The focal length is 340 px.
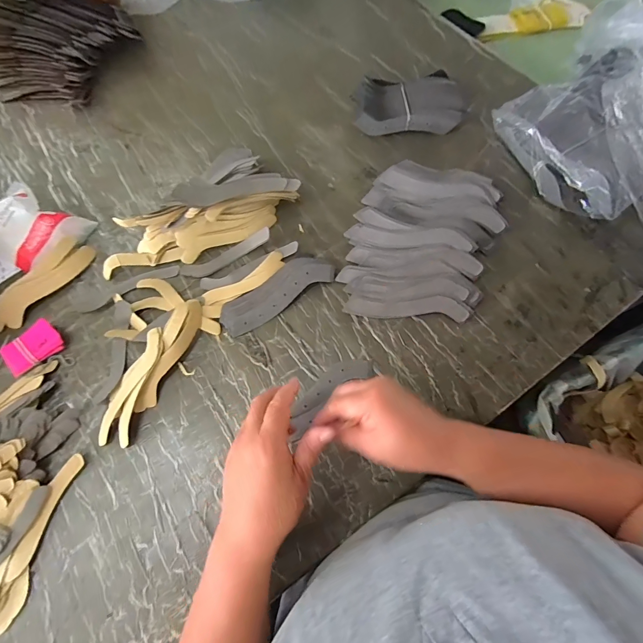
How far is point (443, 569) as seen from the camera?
0.761 ft

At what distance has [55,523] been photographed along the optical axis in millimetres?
391

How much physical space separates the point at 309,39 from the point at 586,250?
615 millimetres

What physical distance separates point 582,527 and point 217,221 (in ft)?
1.65

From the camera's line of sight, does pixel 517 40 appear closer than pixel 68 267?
No

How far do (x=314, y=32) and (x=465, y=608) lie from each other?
2.834 feet

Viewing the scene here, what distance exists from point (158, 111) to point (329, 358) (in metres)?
0.55

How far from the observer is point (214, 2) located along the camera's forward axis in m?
0.73

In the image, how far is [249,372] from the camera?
0.44 metres

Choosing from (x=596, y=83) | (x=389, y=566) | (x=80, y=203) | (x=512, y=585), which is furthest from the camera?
(x=80, y=203)

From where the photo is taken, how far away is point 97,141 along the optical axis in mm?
600

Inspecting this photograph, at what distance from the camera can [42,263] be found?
0.49 m

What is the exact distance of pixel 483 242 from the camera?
1.564 feet

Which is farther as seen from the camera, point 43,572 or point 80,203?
point 80,203

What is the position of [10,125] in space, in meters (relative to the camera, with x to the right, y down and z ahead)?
(-0.567, -0.357, 0.619)

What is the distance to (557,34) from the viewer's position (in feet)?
1.97

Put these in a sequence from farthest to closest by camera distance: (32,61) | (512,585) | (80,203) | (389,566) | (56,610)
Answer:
(32,61) > (80,203) > (56,610) > (389,566) > (512,585)

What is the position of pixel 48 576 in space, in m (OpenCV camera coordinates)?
(-0.300, 0.281, 0.374)

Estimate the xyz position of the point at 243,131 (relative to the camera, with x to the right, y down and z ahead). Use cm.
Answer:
(-13.5, -33.1, 59.1)

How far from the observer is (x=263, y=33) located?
67.7cm

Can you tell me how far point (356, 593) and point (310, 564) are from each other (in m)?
0.14

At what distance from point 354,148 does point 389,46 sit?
25.3cm

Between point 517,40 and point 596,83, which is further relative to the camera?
point 517,40
